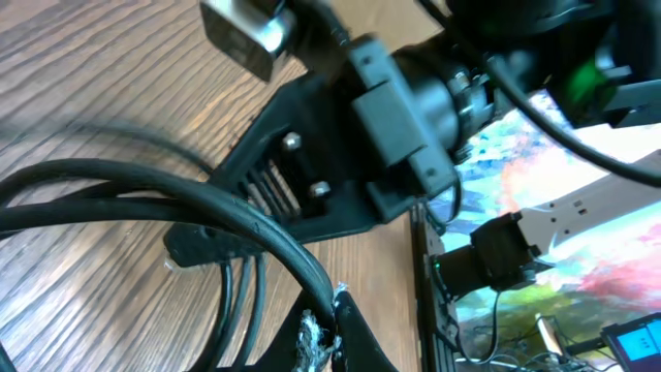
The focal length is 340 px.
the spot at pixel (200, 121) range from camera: 285 millimeters
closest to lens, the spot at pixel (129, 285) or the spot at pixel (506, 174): the spot at pixel (129, 285)
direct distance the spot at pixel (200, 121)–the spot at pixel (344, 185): 199 millimeters
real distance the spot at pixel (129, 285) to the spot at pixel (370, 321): 246 millimeters
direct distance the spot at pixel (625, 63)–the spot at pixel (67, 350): 281 millimeters
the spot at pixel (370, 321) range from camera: 354 millimeters
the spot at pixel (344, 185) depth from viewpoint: 132 millimeters
